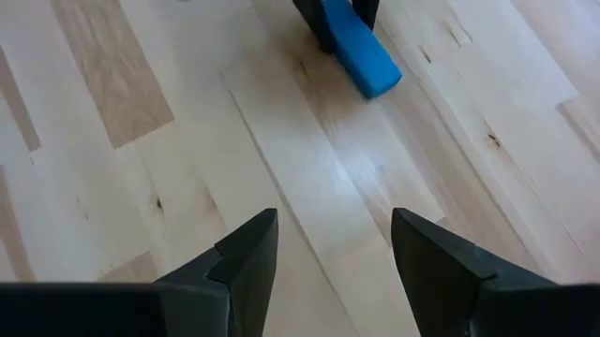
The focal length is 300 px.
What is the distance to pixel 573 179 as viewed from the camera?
8.03 inches

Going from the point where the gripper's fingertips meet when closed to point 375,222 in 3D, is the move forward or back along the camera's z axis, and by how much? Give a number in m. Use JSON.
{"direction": "forward", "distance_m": 0.090}

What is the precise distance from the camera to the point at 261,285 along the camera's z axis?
0.275 ft

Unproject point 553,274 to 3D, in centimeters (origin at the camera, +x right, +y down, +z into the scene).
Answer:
(16.0, 6.8, 19.3)

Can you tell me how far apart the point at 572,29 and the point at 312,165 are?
0.219 m

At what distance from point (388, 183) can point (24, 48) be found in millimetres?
282

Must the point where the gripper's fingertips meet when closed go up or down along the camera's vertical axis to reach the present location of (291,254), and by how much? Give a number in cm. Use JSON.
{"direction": "down", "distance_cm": 3.6}

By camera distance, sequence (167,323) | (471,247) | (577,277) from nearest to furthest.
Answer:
1. (167,323)
2. (471,247)
3. (577,277)

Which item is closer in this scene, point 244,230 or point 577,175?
point 244,230

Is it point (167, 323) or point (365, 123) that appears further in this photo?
point (365, 123)

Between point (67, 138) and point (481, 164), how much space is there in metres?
0.287

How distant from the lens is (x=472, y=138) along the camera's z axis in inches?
8.24

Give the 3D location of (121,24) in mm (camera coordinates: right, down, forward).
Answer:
(-137, -109, 226)

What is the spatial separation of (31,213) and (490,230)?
305mm

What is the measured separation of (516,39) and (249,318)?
262 millimetres

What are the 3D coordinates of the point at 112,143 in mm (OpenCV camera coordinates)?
(-133, -18, 209)

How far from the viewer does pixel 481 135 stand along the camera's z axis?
21.0 centimetres

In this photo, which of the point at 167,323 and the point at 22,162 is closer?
the point at 167,323

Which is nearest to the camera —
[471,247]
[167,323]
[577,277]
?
[167,323]

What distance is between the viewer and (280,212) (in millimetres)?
201

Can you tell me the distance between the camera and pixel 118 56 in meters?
0.221

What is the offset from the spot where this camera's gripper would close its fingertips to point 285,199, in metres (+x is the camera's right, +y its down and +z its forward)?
(-0.023, 0.002, 0.093)

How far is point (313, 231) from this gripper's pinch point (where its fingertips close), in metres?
0.092

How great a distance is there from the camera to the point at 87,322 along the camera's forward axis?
36 mm

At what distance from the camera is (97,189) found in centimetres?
20.4

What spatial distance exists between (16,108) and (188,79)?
0.124 m

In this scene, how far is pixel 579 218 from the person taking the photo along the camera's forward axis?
0.199m
